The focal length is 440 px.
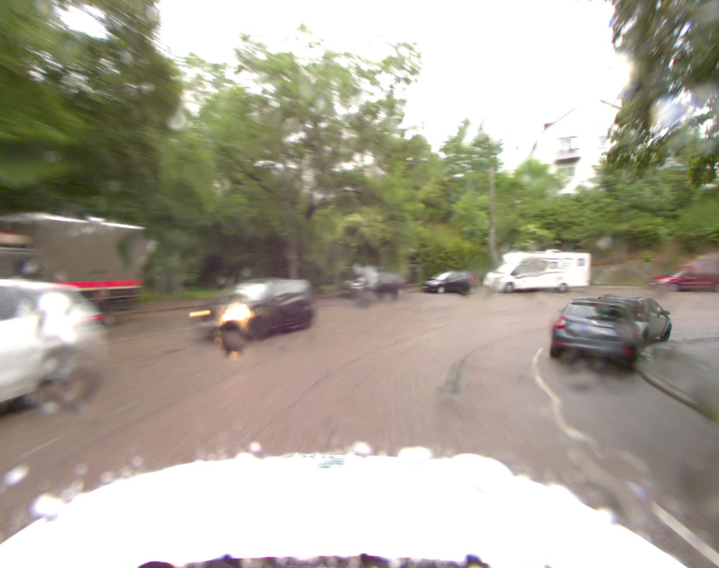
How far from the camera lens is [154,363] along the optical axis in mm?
7490

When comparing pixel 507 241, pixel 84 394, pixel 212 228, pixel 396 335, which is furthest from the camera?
pixel 507 241

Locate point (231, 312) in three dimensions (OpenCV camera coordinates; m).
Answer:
(-3.26, 0.71, 10.66)

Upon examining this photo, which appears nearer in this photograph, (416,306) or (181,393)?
(181,393)

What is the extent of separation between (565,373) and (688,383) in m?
1.87

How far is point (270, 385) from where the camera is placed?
6.44 metres

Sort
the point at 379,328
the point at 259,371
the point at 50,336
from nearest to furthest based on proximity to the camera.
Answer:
1. the point at 50,336
2. the point at 259,371
3. the point at 379,328

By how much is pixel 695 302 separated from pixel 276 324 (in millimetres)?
28142

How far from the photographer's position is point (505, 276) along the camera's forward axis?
31333 mm

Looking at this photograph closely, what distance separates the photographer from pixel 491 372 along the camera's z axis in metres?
8.39

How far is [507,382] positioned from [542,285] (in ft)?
87.0

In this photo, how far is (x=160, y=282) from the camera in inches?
760

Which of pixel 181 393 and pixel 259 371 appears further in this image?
pixel 259 371

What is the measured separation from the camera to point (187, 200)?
27.8m

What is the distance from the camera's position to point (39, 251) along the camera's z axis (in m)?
10.1

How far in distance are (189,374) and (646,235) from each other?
42476 millimetres

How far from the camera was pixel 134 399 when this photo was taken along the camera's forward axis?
5306 mm

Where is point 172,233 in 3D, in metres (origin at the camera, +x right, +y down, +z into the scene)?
(-12.45, -3.28, 27.66)

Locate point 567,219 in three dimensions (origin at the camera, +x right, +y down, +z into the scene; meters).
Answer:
(17.44, -5.41, 39.89)

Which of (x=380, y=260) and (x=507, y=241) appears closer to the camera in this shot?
(x=380, y=260)

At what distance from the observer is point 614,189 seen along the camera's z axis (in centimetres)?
4316

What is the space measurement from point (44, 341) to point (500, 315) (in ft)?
58.8

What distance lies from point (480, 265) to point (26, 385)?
110 feet
